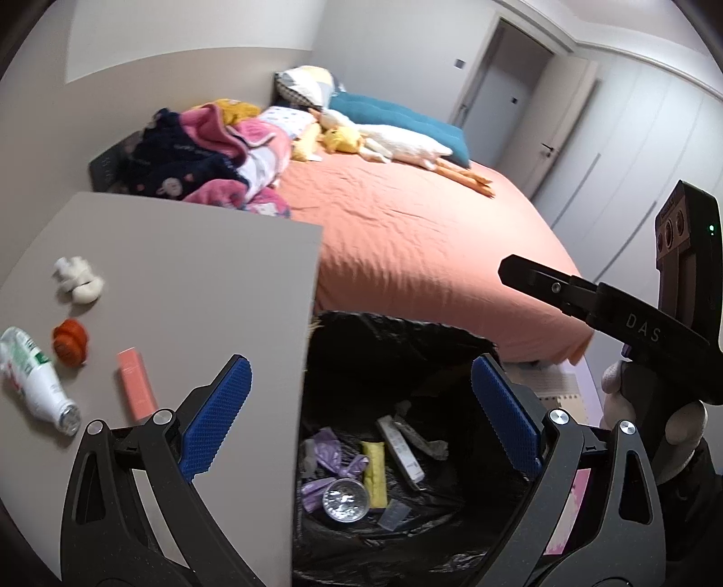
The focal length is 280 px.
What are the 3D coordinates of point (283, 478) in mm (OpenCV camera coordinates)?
(-61, 147, 172)

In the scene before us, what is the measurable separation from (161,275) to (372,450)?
443 mm

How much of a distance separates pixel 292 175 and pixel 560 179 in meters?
2.38

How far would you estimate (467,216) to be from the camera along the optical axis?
1.21m

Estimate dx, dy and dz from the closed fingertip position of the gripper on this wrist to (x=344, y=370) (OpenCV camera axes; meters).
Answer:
(-0.032, 0.110, 0.344)

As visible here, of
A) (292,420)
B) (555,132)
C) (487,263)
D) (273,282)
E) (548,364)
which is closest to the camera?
(292,420)

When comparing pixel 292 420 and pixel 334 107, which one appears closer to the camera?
pixel 292 420

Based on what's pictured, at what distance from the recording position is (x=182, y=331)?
22.4 cm

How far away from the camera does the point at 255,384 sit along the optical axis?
217mm

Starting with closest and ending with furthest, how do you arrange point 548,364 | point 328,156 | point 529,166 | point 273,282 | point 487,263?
point 273,282, point 487,263, point 328,156, point 548,364, point 529,166

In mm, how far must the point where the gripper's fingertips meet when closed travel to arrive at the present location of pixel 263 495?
146

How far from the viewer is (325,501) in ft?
1.19

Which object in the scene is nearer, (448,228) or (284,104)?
(448,228)

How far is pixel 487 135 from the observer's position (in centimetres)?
340.3

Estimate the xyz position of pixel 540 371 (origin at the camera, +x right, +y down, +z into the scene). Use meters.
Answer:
(1.025, 0.481, 1.314)

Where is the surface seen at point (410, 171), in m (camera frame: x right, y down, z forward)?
(0.252, -0.615, 1.370)

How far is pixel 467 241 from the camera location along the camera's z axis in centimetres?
105.9

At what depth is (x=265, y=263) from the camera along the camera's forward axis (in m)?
0.31

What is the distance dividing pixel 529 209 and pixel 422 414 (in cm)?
169.4

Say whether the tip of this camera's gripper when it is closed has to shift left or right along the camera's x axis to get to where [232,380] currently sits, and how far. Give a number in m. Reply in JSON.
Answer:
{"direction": "left", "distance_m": 0.048}

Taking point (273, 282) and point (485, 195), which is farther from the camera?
point (485, 195)

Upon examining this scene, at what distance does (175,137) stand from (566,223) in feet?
8.56

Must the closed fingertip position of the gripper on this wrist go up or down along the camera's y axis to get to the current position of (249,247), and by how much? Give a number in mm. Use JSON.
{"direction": "up", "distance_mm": 85}

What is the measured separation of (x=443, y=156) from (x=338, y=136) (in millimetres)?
761

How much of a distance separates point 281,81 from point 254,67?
418mm

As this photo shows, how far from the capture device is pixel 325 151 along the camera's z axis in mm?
1258

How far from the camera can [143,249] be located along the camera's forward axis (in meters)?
0.27
